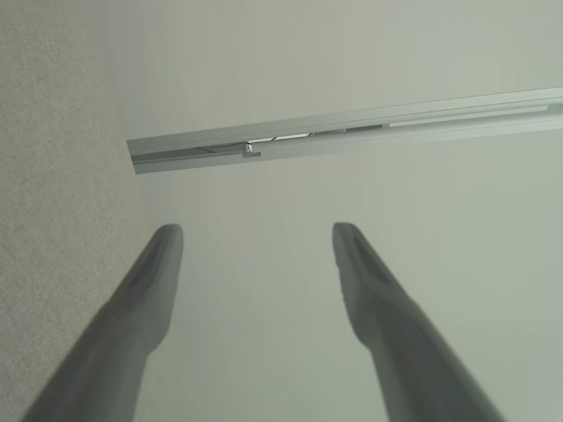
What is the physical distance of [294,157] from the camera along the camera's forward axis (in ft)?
2.26

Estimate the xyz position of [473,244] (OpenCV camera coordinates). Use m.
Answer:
(0.378, 0.066, 0.777)

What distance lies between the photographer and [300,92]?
2.075ft

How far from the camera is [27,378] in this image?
18.7 cm

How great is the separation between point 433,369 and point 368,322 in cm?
1.7

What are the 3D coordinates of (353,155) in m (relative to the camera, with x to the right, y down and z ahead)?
(0.128, -0.099, 0.691)

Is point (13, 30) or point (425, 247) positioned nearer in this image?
point (13, 30)

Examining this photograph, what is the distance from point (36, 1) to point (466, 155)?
68.5cm

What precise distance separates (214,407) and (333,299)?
1.405ft

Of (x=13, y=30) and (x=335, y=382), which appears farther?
(x=335, y=382)

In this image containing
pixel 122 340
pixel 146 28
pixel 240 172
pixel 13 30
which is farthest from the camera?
pixel 240 172

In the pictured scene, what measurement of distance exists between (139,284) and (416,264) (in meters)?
0.78

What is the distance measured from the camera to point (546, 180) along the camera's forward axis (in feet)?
2.35

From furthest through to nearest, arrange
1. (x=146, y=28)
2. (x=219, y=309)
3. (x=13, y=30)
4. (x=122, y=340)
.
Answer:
(x=219, y=309) > (x=146, y=28) > (x=13, y=30) > (x=122, y=340)

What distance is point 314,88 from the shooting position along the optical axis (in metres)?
0.63

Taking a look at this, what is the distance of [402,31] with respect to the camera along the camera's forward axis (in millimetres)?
593

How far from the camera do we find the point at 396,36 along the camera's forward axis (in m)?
0.60

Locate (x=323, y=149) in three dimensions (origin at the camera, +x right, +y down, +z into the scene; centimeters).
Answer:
(7.5, -10.9, 68.4)

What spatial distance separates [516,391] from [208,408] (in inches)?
29.63

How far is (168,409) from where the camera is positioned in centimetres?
39.7

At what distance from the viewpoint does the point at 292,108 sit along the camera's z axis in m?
0.65

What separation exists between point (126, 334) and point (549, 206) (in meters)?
0.86
